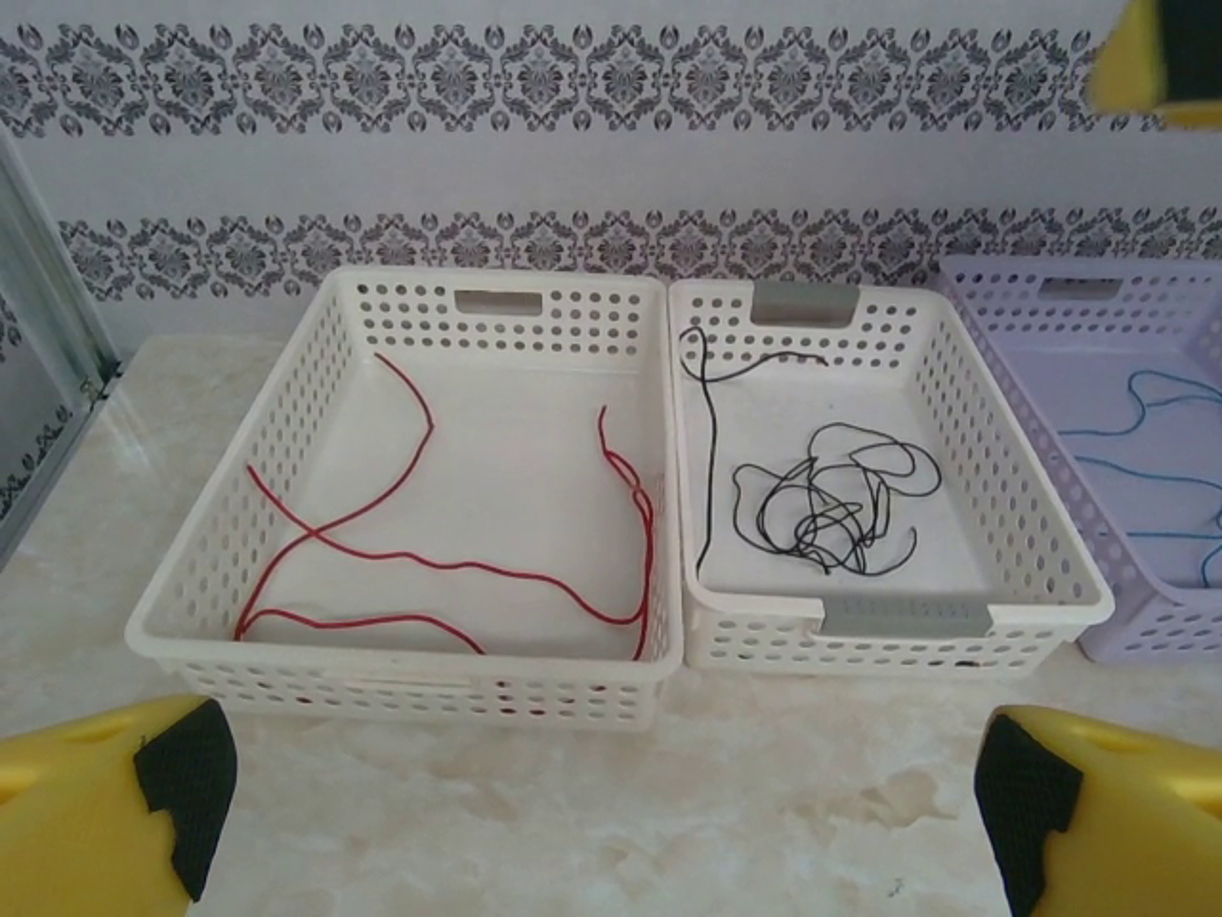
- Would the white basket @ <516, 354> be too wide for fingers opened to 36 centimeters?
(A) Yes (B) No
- (B)
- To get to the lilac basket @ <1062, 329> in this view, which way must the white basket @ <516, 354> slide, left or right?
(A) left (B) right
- (B)
